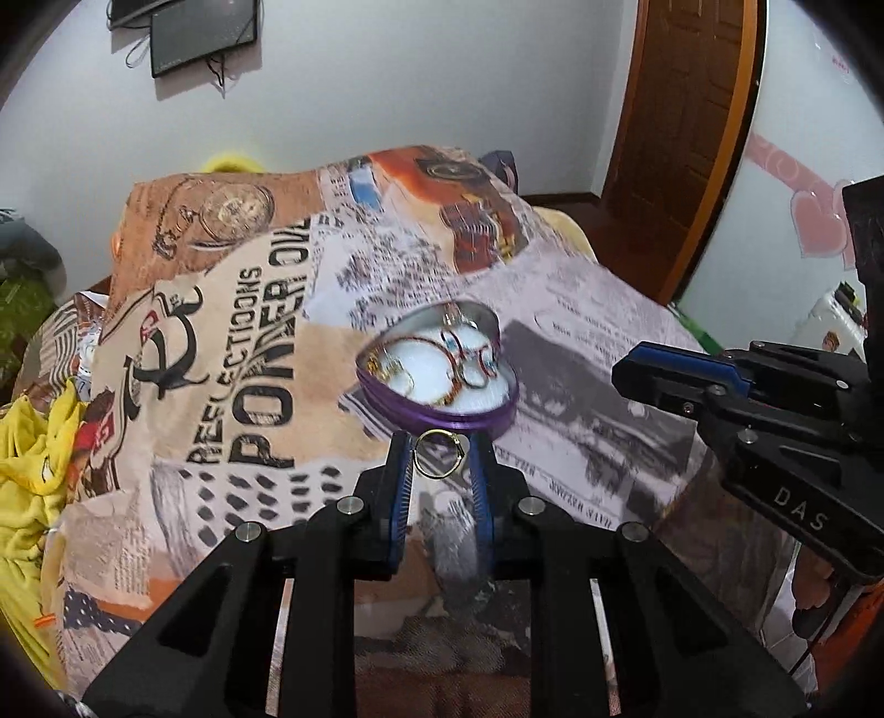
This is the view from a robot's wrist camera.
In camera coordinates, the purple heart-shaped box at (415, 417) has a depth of 0.190 m.
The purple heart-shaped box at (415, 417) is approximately 0.089 m in width.
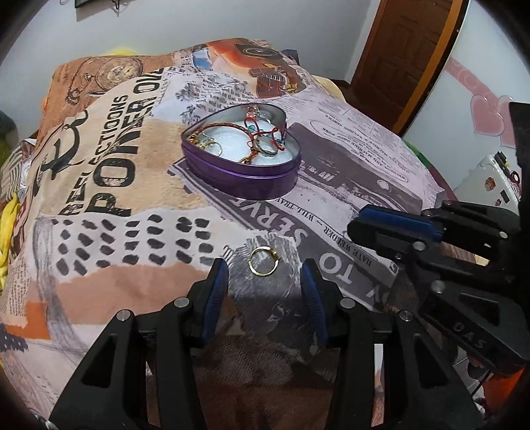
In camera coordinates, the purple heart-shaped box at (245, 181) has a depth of 0.144 m.
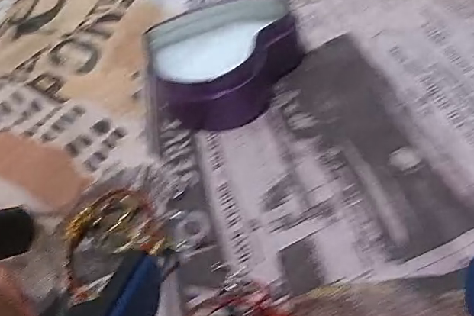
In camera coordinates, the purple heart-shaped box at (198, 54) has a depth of 0.276 m.
